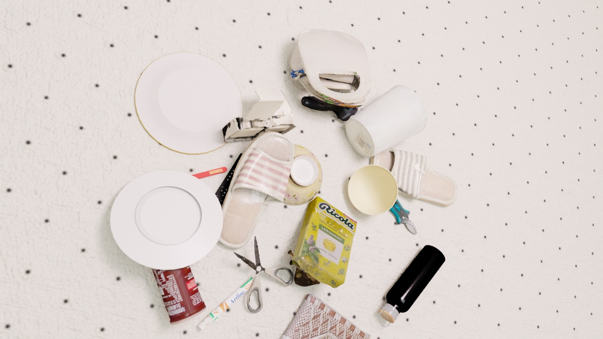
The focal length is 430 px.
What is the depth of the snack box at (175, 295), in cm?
82.8
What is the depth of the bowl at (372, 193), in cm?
103.8
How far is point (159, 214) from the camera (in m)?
0.822
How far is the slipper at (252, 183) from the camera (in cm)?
89.8
